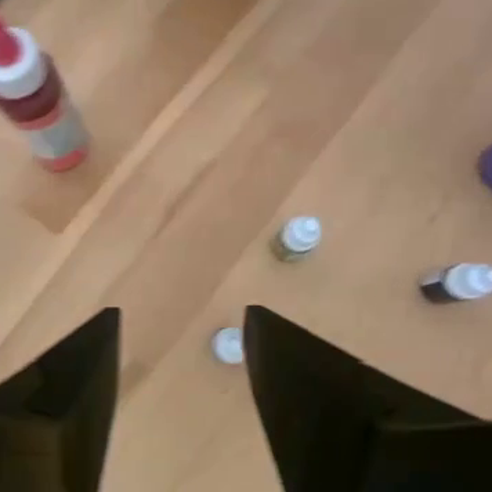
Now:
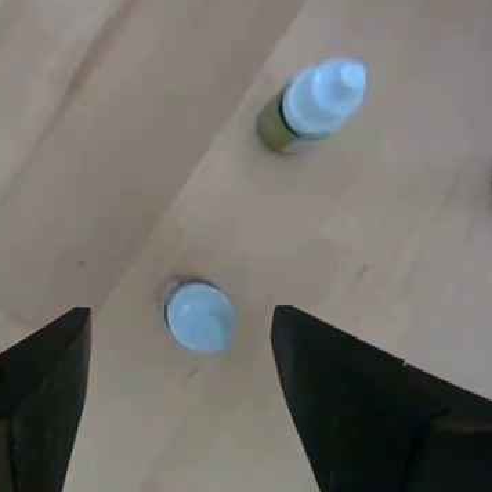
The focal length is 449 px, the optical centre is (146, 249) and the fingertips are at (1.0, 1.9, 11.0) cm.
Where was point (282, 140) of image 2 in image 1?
[283, 254]
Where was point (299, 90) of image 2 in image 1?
[288, 229]
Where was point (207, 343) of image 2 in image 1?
[235, 358]
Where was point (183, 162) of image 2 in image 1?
[227, 262]
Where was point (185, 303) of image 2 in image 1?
[223, 339]
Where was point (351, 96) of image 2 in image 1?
[313, 234]
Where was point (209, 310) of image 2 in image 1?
[237, 342]
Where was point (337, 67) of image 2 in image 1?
[304, 220]
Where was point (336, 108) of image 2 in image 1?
[307, 239]
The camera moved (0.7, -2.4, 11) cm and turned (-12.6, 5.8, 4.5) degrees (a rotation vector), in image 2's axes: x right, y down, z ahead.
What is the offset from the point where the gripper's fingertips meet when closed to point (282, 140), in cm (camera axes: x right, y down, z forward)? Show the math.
Same point in image 1: (283, 254)
Lens distortion: small
Corrected for the turn = (283, 254) rotated by (12.6, -5.8, -4.5) degrees = (233, 146)
Shift in x = 233 - 282 = -49 px
Pixels from centre = 233 - 146 = 87 px
Depth = (focal length * move right - pixels from centre * move ahead) / shift = (449 * 0.7 - 87 * 11) / (-49) = (314.3 - 957) / (-49) = -642.7 / (-49) = 13.1 cm
Right of the camera = (x - centre x) * depth / focal length = (282 - 146) * 13.1 / 449 = 4.0 cm
Down from the camera = (y - centre y) * depth / focal length = (140 - 249) * 13.1 / 449 = -3.2 cm
Offset = (right, down, depth) - fingertips = (4.0, -3.2, 13.1) - (1.0, 1.9, 11.0) = (3.0, -5.1, 2.1) cm
Between the fingers? no
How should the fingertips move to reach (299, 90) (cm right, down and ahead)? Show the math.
Same point in image 1: (288, 229)
Lens distortion: small
Corrected for the turn = (288, 229) rotated by (12.6, -5.8, -4.5) degrees = (238, 120)
Shift in x = 238 - 299 = -61 px
Pixels from centre = 238 - 146 = 92 px
Depth = (focal length * move right - pixels from centre * move ahead) / shift = (449 * 0.7 - 92 * 11) / (-61) = (314.3 - 1012) / (-61) = -697.7 / (-61) = 11.4 cm
Right of the camera = (x - centre x) * depth / focal length = (299 - 146) * 11.4 / 449 = 3.9 cm
Down from the camera = (y - centre y) * depth / focal length = (90 - 249) * 11.4 / 449 = -4.0 cm
Offset = (right, down, depth) - fingertips = (3.9, -4.0, 11.4) - (1.0, 1.9, 11.0) = (2.9, -5.9, 0.4) cm
Between the fingers? no
